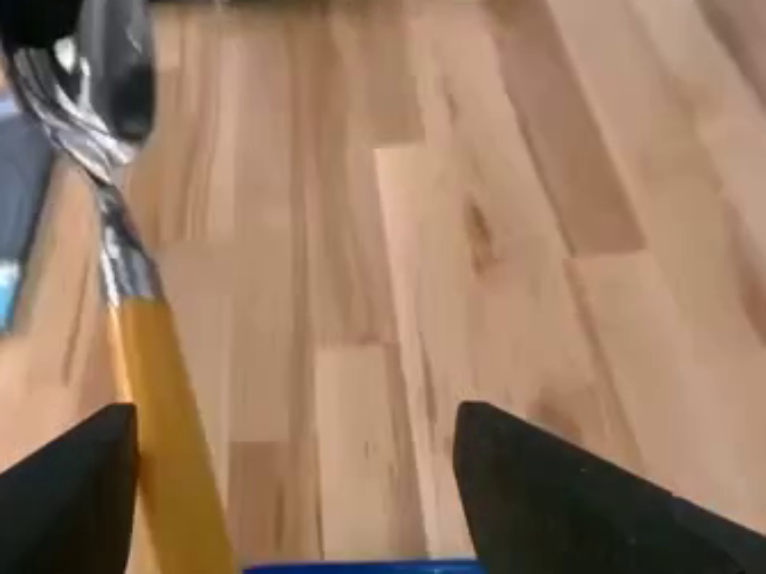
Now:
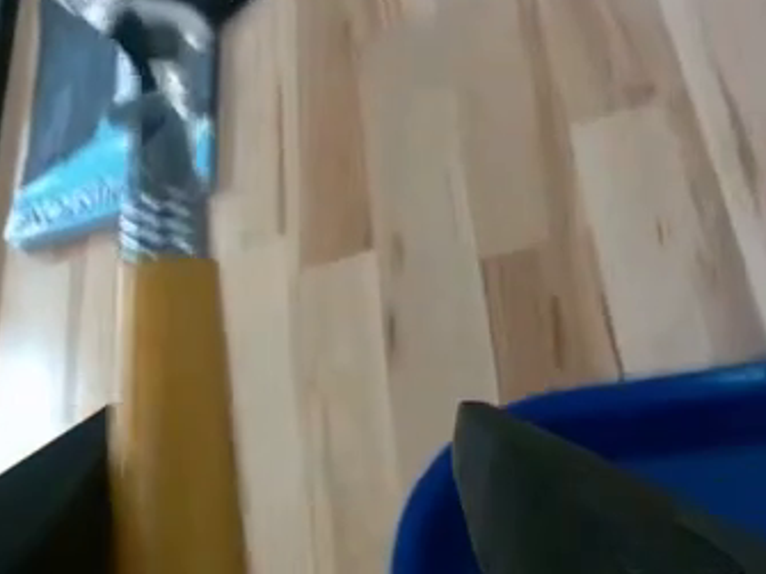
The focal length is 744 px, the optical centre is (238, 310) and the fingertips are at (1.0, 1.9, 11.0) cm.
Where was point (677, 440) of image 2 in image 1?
out of view
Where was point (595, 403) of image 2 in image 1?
out of view
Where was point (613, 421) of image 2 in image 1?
out of view
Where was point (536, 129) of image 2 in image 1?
[290, 345]
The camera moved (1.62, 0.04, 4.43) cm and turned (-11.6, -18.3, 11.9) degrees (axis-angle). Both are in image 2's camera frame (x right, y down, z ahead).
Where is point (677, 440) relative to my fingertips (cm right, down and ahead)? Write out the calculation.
Same point in image 1: out of view, so can't triangulate
Depth ≈ 24.2 cm
Right of the camera ≈ 14.5 cm
Down from the camera ≈ 4.3 cm
Offset = (right, down, depth) - fingertips = (14.5, 4.3, 24.2) - (1.0, 1.9, 11.0) = (13.5, 2.4, 13.2) cm
Would the fingertips close on that exact spot? no
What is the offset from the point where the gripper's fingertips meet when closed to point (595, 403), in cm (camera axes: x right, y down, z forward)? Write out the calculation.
Same point in image 1: out of view, so can't triangulate
Depth ≈ 24.6 cm
Right of the camera = (x - centre x) × depth / focal length = (595 - 238) × 24.6 / 744 = 11.8 cm
Down from the camera = (y - centre y) × depth / focal length = (403 - 310) × 24.6 / 744 = 3.1 cm
Offset = (right, down, depth) - fingertips = (11.8, 3.1, 24.6) - (1.0, 1.9, 11.0) = (10.8, 1.2, 13.6) cm
Would the fingertips close on that exact spot? no
